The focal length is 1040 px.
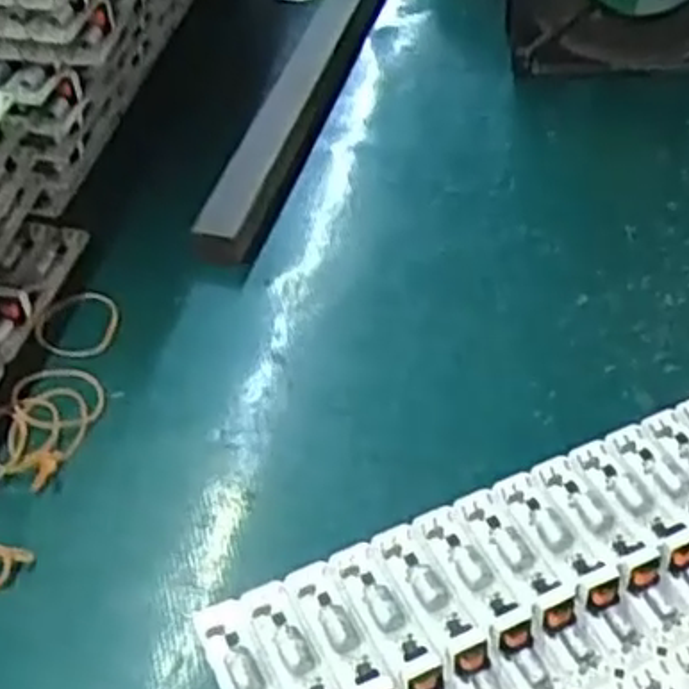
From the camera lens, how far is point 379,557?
0.33 meters

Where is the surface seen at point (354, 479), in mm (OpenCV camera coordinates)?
(3, 46, 353)

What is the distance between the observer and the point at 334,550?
0.33m

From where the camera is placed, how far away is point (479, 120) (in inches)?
19.16

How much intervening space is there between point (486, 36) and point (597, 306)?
21.0cm

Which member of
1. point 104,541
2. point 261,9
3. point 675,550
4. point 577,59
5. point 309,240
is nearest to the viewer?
point 675,550

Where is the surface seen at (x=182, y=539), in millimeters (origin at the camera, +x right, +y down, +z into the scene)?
(-53, 64, 340)

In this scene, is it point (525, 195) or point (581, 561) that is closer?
point (581, 561)

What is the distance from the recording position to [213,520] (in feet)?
1.13

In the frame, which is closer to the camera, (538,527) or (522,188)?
(538,527)

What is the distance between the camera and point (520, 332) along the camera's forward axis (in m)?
0.40

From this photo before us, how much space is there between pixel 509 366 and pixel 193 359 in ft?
0.39

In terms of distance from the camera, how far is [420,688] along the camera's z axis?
0.29m

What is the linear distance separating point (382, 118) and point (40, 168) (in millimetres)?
157

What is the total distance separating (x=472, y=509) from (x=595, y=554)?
4.2cm

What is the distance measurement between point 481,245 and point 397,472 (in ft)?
0.39

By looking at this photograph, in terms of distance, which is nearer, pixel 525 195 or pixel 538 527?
pixel 538 527

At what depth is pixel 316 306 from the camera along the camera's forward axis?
410 mm

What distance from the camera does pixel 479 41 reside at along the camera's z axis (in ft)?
1.79

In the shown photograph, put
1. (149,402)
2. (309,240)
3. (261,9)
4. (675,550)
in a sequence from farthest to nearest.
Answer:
(261,9) → (309,240) → (149,402) → (675,550)

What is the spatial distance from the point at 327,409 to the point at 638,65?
256 millimetres

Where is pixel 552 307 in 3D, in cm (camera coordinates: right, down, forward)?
(8.2, -1.4, 40.6)

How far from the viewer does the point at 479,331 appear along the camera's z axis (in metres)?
0.40
